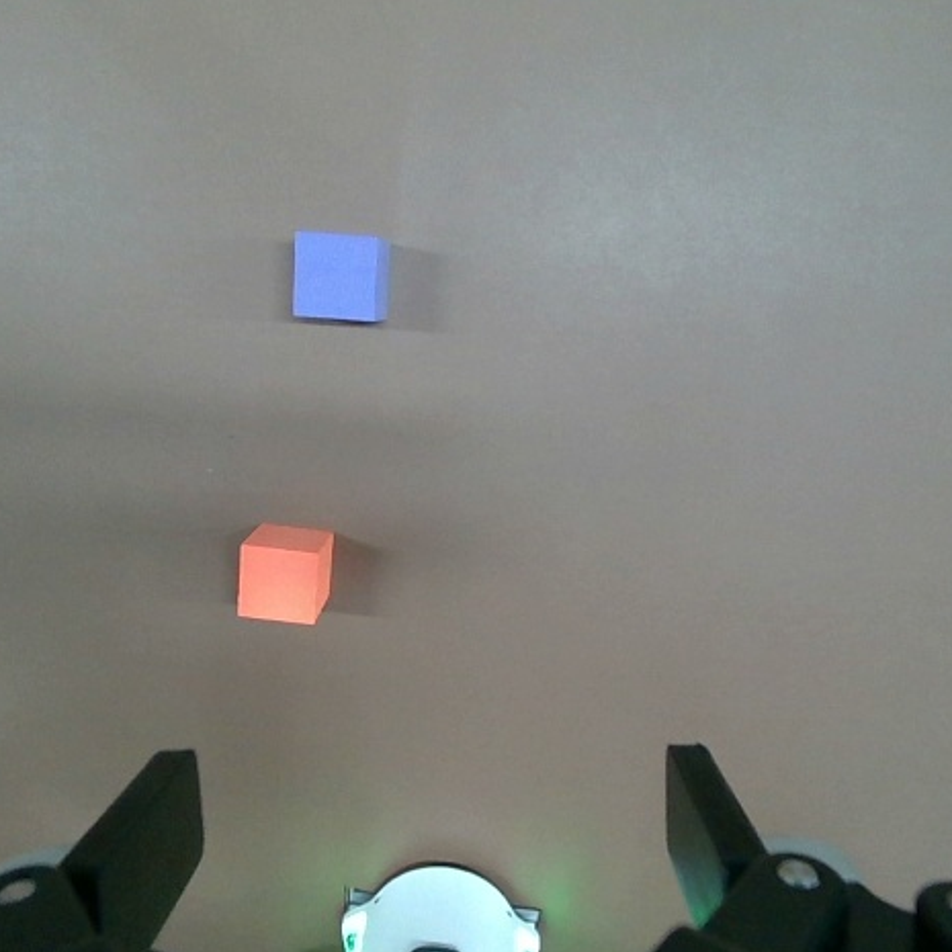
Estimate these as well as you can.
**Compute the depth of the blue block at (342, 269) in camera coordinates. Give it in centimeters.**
57.3 cm

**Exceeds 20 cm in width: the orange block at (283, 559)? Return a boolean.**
false

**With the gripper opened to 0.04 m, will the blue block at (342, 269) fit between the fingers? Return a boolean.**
false

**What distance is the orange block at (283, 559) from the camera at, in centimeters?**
62.4 cm

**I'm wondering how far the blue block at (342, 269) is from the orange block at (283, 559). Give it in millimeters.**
229 mm

